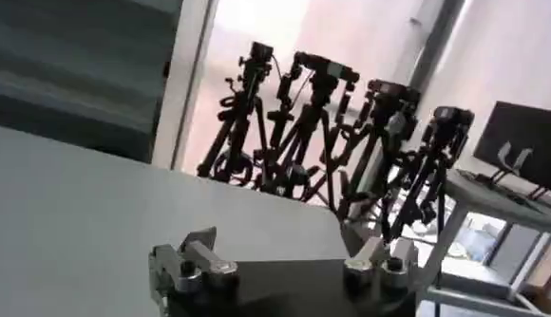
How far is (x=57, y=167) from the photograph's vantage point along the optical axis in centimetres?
42.9

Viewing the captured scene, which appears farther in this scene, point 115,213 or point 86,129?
point 86,129

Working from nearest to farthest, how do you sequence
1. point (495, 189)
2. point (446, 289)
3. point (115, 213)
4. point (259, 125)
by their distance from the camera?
point (115, 213) → point (259, 125) → point (495, 189) → point (446, 289)

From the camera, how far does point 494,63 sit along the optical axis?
1629 millimetres

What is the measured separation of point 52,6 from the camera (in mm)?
1167

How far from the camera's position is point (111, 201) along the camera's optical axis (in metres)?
0.39

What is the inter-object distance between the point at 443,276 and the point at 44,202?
229.3 cm

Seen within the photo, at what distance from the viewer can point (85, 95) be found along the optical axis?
1.02 meters

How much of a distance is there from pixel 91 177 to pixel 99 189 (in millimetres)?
33

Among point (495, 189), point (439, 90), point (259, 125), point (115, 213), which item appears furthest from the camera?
point (439, 90)

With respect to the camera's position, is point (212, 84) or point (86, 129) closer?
point (86, 129)

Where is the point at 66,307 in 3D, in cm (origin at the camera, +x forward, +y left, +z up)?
(23.7, 16.2, -11.5)

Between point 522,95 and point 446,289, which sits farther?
point 446,289

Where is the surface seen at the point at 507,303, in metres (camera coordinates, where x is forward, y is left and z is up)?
(2.147, -1.617, -1.007)

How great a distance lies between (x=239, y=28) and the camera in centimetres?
145.9

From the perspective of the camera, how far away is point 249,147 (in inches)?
50.15

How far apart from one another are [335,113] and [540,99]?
1254 millimetres

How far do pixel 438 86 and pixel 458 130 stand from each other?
0.60 m

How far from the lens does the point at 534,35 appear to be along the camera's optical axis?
63.23 inches

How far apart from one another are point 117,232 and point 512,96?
2.02 m

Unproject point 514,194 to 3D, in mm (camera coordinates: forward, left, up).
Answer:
(1434, -1098, -164)

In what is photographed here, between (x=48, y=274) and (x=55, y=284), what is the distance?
14 mm

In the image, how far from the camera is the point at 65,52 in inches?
47.79
